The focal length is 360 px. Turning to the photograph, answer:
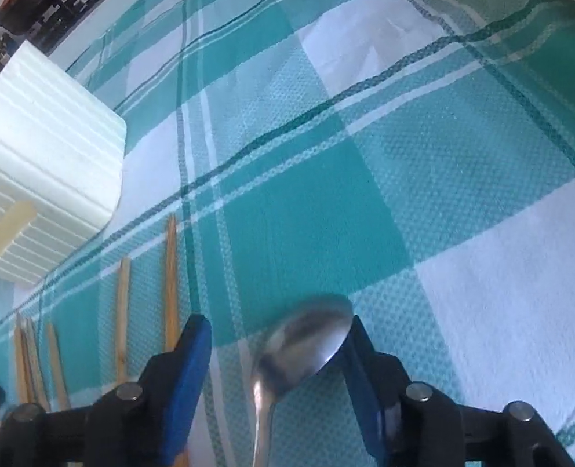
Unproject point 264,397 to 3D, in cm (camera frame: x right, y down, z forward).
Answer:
(-0.8, 5.9, 11.9)

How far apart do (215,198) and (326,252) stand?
7.4 cm

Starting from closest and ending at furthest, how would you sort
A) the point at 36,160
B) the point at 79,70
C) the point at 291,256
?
1. the point at 291,256
2. the point at 36,160
3. the point at 79,70

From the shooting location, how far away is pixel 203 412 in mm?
137

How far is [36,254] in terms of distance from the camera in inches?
8.95

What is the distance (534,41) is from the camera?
12.7 cm

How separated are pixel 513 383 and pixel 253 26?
28.0 centimetres

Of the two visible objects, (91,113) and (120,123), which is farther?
(120,123)

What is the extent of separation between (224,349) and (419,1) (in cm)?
22.3

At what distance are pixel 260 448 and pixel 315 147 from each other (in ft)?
0.440

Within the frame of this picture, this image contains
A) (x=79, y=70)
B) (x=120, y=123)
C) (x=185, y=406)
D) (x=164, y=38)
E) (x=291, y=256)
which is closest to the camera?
(x=185, y=406)

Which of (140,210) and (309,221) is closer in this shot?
(309,221)

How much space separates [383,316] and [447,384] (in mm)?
34

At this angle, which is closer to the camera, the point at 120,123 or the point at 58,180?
the point at 58,180

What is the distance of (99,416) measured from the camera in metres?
0.063

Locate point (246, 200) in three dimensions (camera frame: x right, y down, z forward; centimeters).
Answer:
(-2.0, -1.6, 17.4)

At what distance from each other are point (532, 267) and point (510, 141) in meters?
0.053

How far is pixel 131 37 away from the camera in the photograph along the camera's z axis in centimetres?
40.9

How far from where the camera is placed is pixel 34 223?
0.203 m

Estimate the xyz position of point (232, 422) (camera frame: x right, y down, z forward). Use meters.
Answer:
(-0.022, 0.077, 0.129)

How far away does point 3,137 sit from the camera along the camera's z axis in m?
0.154

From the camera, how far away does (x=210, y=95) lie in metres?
0.229

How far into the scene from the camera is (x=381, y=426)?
2.71 inches
